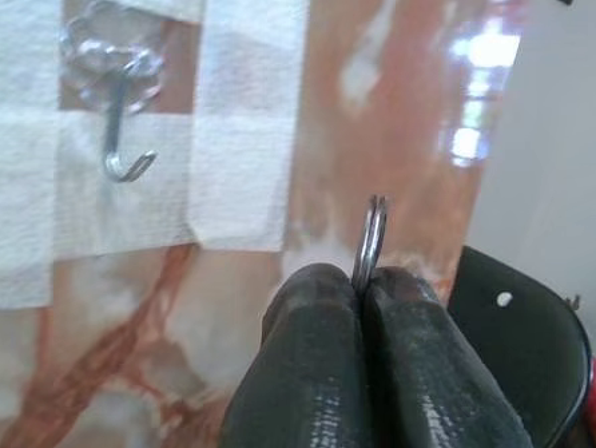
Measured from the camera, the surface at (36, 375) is 13.2 cm away.
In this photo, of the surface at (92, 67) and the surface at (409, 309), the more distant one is the surface at (92, 67).
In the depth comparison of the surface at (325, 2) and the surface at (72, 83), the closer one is the surface at (72, 83).
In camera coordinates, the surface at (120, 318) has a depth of 14.4 cm.
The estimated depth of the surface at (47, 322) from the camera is 13.0 cm.
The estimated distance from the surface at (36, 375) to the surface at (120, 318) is 2.4 cm.
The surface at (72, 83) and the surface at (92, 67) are 0.6 cm apart.
